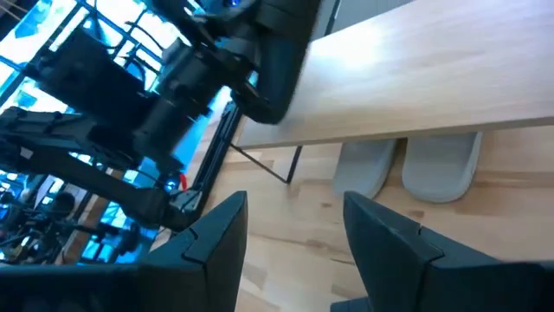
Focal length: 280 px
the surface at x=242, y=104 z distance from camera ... 12.8 inches
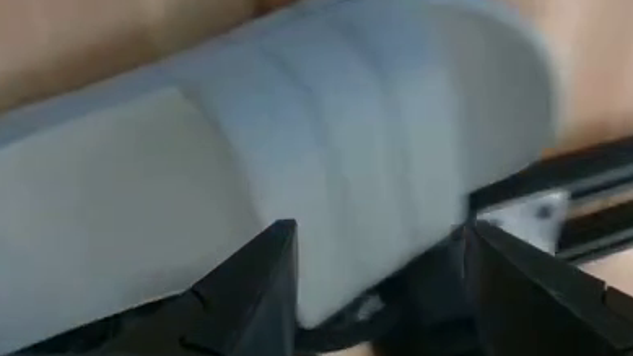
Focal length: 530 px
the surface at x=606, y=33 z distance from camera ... 8.7 inches
